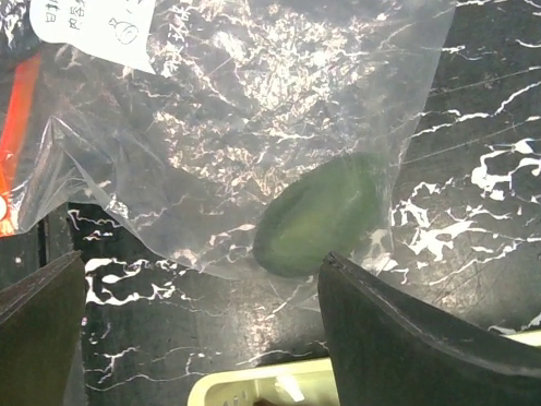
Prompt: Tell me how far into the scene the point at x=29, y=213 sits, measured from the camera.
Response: 24.8 cm.

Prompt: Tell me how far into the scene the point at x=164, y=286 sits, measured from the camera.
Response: 36.0 cm.

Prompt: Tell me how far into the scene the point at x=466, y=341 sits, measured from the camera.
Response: 8.4 cm.

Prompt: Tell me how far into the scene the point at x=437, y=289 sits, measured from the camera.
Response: 31.7 cm.

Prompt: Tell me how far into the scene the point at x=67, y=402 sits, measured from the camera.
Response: 36.4 cm.

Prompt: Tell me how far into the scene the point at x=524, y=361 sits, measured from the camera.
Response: 7.0 cm.

